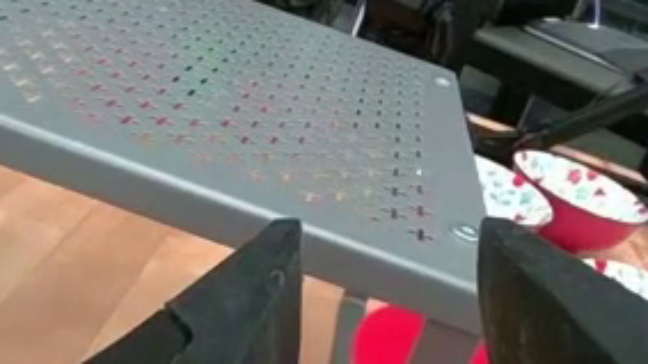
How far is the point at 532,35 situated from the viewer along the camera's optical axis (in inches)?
51.07

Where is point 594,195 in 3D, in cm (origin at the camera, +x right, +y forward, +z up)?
(24.7, 68.1, -1.2)

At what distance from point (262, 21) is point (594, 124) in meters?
0.539

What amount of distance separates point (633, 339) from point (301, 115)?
0.202 metres

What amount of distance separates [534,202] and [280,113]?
1.346ft

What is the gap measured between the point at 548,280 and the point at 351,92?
0.755 ft

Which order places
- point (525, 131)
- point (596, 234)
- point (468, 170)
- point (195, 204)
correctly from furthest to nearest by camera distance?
1. point (525, 131)
2. point (596, 234)
3. point (468, 170)
4. point (195, 204)

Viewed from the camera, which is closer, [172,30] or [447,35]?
[172,30]

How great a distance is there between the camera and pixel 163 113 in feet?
0.741

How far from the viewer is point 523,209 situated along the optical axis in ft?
2.038

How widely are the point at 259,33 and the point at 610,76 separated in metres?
1.001

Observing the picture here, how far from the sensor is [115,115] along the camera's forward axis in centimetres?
21.3

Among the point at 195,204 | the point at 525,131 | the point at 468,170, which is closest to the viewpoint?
the point at 195,204

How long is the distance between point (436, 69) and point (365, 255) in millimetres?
223

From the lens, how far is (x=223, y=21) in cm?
34.5

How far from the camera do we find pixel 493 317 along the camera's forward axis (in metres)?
0.094

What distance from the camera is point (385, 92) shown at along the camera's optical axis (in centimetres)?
32.3

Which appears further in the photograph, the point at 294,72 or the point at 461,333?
the point at 294,72

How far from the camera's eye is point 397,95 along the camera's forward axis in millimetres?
325

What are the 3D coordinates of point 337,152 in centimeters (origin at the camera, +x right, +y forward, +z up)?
(0.4, 24.5, 1.0)

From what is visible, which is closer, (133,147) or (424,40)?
(133,147)

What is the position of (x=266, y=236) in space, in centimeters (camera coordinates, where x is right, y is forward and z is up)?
(-0.7, 9.4, -0.7)

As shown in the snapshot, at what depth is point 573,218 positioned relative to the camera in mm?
614
